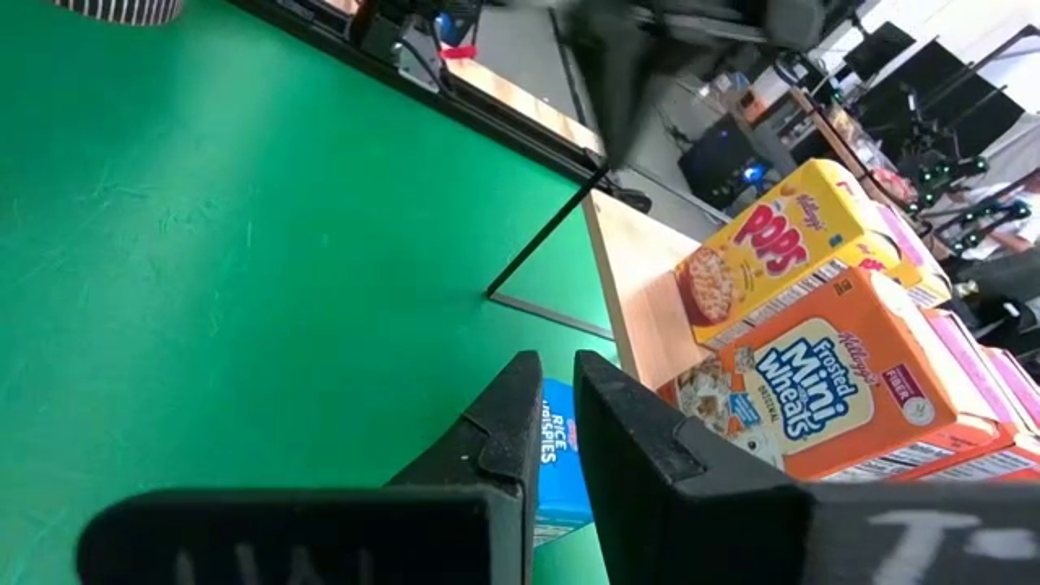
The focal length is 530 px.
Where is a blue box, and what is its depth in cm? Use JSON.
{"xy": [561, 473], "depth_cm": 25.5}
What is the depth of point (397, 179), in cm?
51.4
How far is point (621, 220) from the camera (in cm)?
40.0
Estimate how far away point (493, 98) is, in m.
0.70
